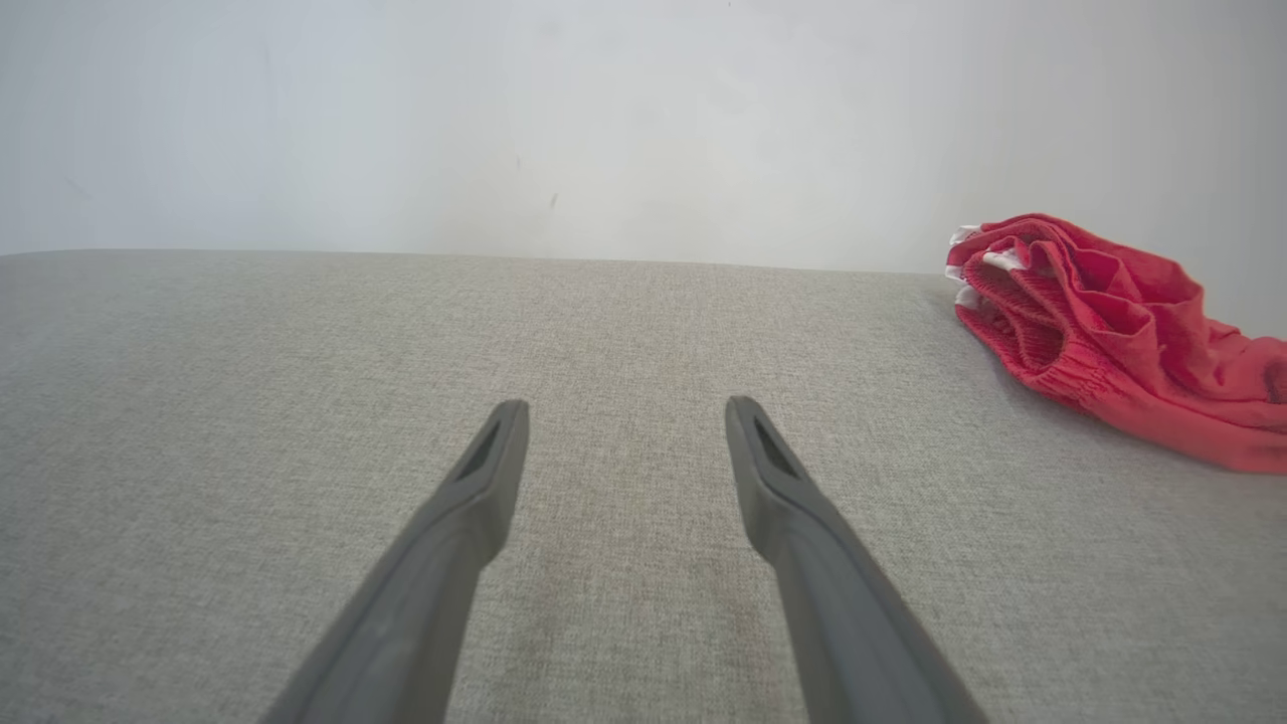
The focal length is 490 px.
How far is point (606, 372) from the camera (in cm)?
22.5
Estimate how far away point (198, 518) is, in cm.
15.7
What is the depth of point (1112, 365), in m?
0.185
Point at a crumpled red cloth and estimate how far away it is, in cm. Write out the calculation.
Pixel: (1106, 332)
Edge pixels: (1096, 418), (1158, 255)
Apparent span = sqrt((1158 - 1096)^2 + (418 - 255)^2) = 174 px
Physical span ≈ 6.9 cm
Distance from the camera = focal length * physical span / apparent span = 490 * 6.9 / 174 = 19.4 cm
